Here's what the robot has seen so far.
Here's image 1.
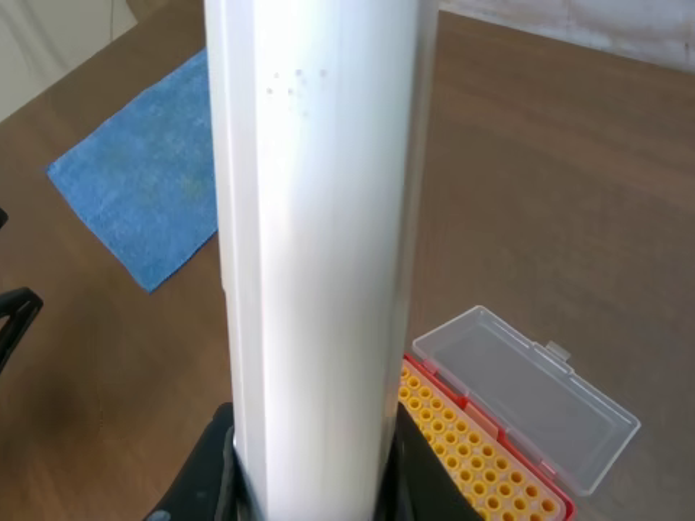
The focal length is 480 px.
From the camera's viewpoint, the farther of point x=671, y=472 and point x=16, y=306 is point x=671, y=472.
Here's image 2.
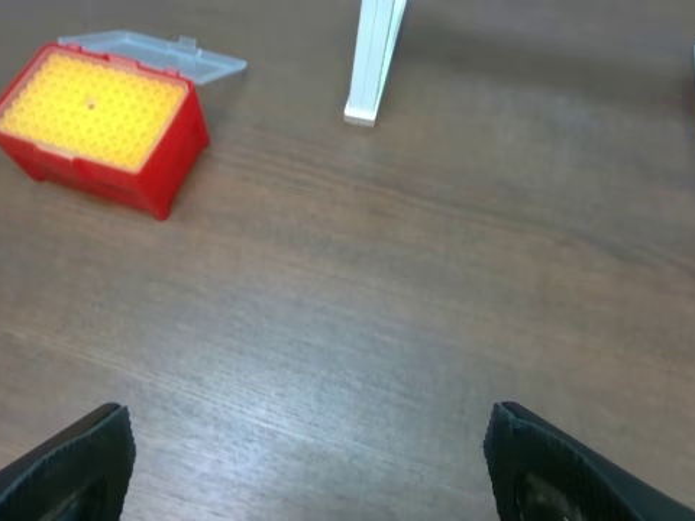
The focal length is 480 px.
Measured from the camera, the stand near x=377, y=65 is 34 centimeters away.
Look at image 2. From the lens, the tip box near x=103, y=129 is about 30 centimeters away.
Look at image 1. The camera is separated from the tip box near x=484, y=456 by 26 centimeters.
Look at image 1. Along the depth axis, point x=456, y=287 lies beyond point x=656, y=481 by 10 centimeters.
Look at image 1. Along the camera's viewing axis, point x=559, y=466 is 31 centimeters out.
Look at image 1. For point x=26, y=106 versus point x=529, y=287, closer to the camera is point x=529, y=287.
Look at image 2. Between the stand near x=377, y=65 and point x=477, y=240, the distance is 15 centimeters.
